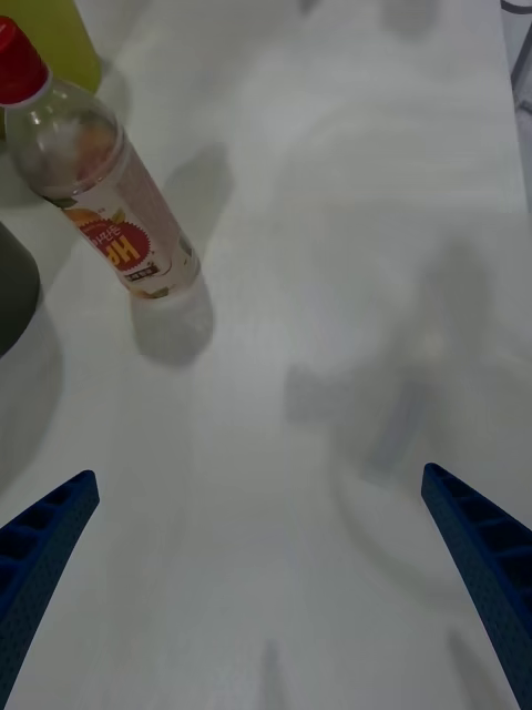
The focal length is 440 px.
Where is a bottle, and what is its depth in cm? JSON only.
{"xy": [63, 144], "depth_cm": 23.2}
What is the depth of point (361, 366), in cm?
33.0
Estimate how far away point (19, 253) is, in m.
0.385
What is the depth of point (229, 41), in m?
0.474
